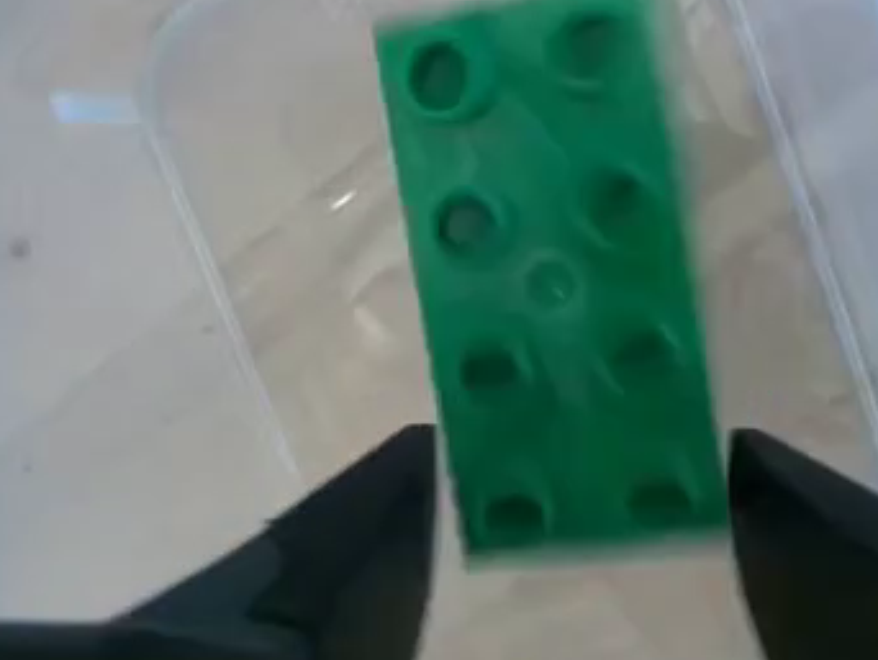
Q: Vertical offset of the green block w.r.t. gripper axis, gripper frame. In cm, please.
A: 3.0 centimeters up
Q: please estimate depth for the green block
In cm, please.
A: approx. 9.7 centimeters
